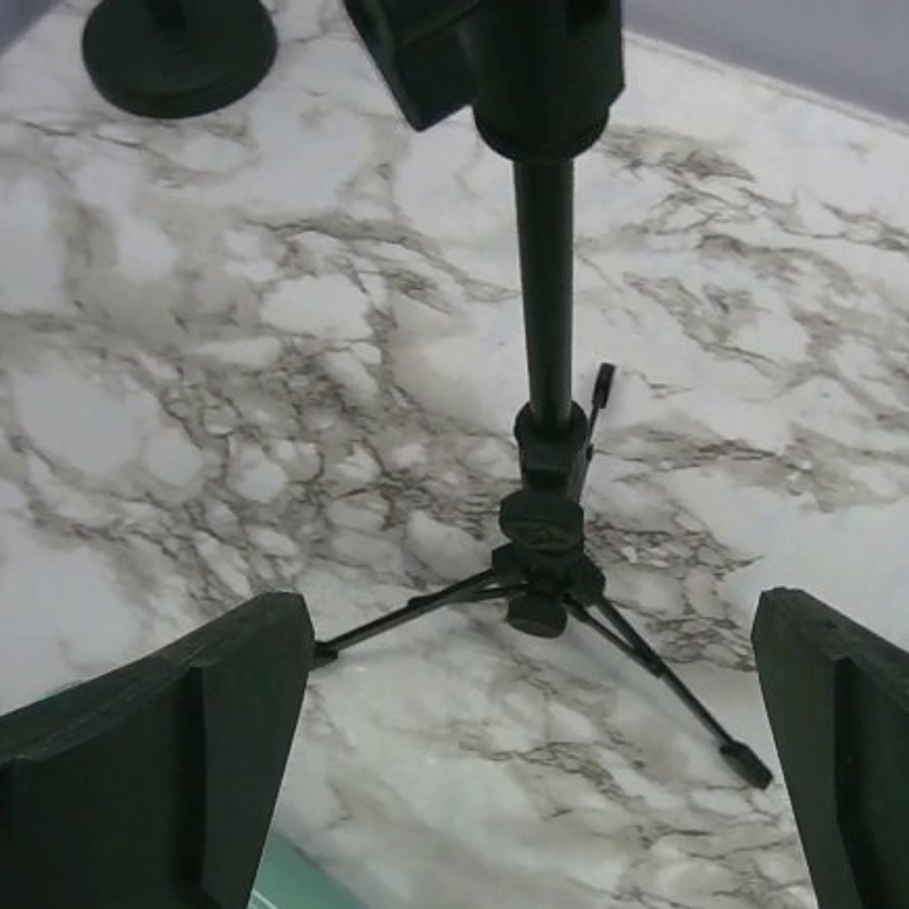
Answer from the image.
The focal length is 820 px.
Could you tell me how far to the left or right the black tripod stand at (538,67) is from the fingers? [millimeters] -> right: 3 mm
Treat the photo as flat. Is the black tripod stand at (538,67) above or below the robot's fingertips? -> above
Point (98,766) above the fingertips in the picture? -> no
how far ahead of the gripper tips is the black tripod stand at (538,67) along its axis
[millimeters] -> about 33 mm
